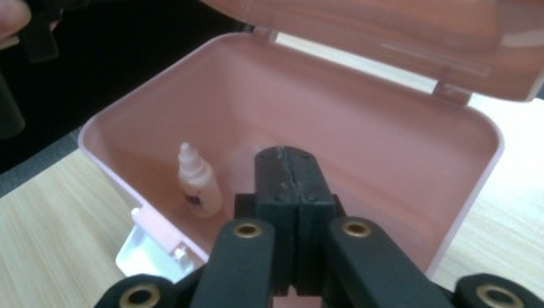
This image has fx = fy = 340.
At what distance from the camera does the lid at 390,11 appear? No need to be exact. about 20 cm
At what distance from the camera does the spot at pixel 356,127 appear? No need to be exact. about 26 cm
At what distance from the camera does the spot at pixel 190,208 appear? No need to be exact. about 32 cm
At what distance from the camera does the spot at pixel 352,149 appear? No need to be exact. about 27 cm
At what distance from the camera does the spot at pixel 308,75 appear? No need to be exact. about 26 cm
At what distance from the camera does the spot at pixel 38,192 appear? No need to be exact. about 35 cm
